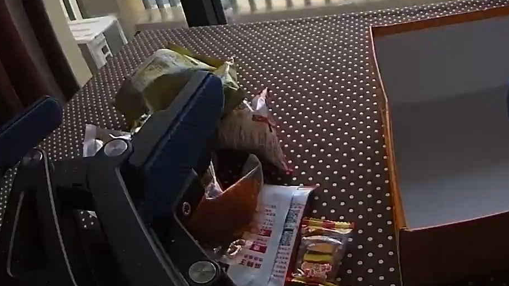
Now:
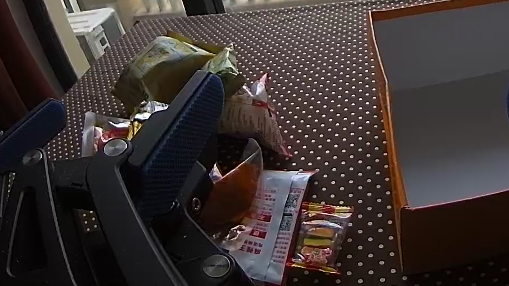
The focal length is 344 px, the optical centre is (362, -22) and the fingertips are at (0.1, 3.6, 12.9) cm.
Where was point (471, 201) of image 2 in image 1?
[471, 222]
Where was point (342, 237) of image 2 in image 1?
[342, 253]
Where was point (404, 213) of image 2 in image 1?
[403, 234]
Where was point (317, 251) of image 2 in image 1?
[317, 267]
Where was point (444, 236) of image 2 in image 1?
[444, 254]
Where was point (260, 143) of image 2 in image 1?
[260, 158]
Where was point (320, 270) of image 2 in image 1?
[320, 285]
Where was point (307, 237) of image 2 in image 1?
[307, 252]
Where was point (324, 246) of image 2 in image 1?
[324, 262]
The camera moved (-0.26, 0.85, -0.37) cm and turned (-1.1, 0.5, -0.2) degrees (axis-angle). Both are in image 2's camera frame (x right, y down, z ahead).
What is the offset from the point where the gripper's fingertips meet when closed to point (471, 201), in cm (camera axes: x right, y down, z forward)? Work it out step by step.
In image 1: (471, 222)
Lens distortion: too large to triangulate
Depth by eye ≈ 13.7 cm
Right of the camera ≈ 5.4 cm
Down from the camera ≈ 11.0 cm
Offset = (right, down, depth) - fingertips = (5.4, 11.0, 13.7) - (0.1, 3.6, 12.9) = (5.3, 7.4, 0.8) cm
Between the fingers? no
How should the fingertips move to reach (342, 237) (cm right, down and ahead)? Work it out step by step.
In image 1: (342, 253)
Lens distortion: too large to triangulate
Depth by eye ≈ 20.8 cm
Right of the camera ≈ -1.6 cm
Down from the camera ≈ 19.9 cm
Offset = (right, down, depth) - fingertips = (-1.6, 19.9, 20.8) - (0.1, 3.6, 12.9) = (-1.7, 16.3, 7.9) cm
Between the fingers? no
